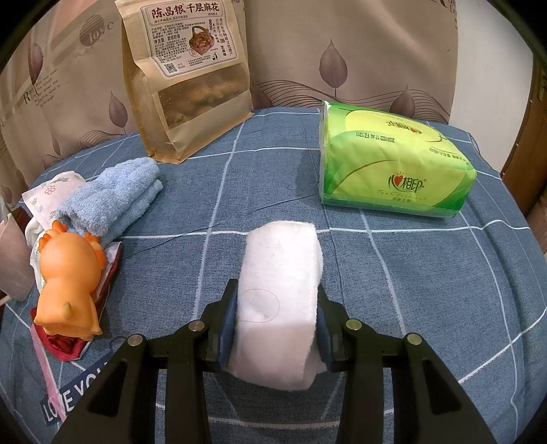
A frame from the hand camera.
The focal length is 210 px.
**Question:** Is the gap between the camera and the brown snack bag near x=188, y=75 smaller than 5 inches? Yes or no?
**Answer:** no

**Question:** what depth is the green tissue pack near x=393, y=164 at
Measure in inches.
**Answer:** 4.9 inches

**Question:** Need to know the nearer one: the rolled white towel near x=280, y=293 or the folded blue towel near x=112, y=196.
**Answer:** the rolled white towel

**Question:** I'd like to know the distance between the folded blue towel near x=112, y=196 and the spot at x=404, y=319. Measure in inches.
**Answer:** 9.0 inches

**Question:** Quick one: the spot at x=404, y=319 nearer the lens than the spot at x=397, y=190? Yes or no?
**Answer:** yes

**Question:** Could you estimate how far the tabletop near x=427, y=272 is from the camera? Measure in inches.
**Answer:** 4.8 inches

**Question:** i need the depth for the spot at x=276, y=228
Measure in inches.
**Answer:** 4.0 inches

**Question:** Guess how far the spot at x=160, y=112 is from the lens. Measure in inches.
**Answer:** 6.9 inches

